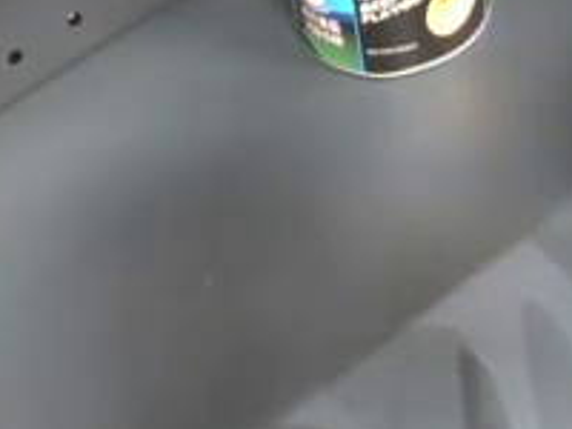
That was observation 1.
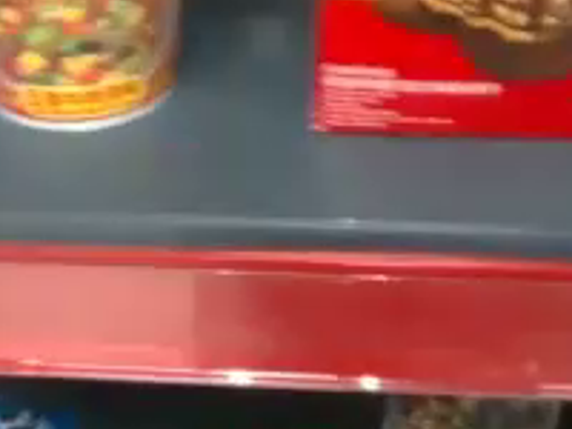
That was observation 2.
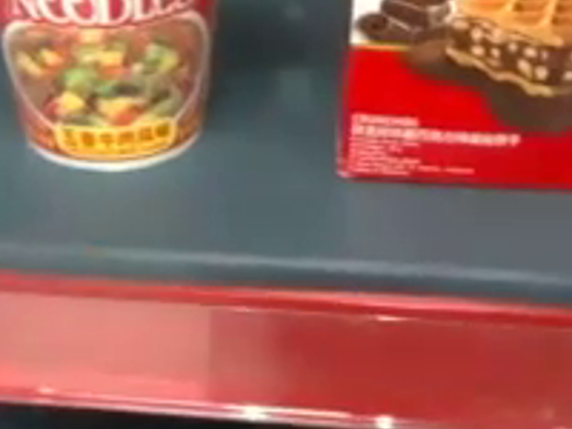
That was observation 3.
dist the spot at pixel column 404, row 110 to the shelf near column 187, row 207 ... 3 inches
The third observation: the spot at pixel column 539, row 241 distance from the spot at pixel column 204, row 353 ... 4 inches
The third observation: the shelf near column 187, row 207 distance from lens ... 12 inches
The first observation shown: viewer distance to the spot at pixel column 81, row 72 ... 13 inches
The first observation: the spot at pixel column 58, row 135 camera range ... 13 inches
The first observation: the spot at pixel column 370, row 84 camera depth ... 13 inches
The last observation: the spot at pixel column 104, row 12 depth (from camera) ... 11 inches
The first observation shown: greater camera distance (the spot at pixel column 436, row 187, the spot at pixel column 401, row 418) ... the spot at pixel column 436, row 187
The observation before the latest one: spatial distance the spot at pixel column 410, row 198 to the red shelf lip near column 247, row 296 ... 2 inches
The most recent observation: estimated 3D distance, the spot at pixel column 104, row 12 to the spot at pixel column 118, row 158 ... 2 inches
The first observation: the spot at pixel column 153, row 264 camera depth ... 12 inches
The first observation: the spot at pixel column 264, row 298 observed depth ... 11 inches
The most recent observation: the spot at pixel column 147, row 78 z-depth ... 12 inches
